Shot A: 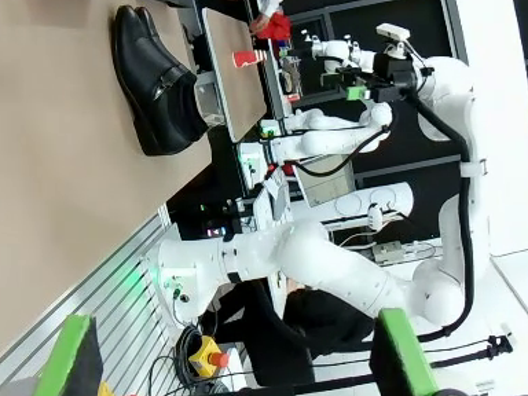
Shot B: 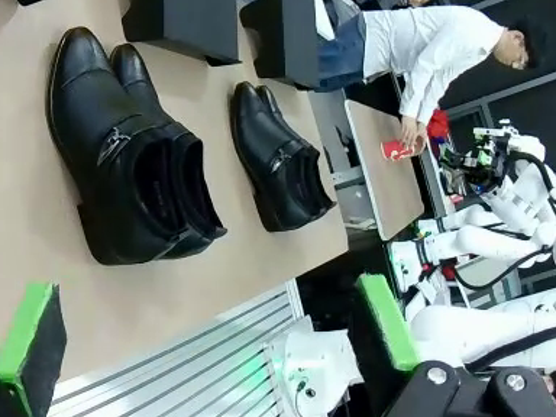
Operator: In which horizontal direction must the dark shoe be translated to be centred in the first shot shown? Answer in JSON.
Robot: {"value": "right"}
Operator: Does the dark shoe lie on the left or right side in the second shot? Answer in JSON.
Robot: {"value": "left"}
